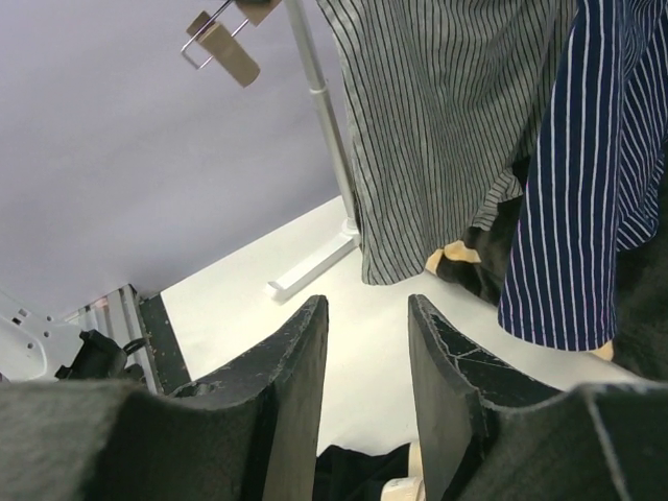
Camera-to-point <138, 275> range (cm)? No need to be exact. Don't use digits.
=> eighty-three centimetres
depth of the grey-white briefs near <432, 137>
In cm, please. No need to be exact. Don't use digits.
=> thirty-five centimetres
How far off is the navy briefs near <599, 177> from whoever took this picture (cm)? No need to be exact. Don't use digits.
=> twenty-one centimetres
